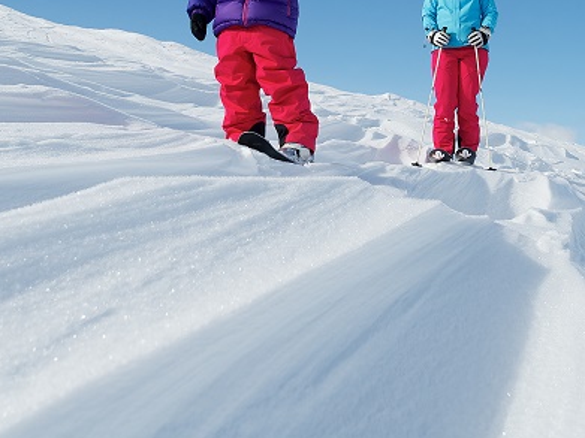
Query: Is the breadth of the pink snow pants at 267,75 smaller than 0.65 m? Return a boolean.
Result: True
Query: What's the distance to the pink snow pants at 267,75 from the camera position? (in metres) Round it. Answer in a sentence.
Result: The pink snow pants at 267,75 sit about 2.9 m away.
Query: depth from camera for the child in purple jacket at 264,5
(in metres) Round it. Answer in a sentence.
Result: The depth is 2.8 m.
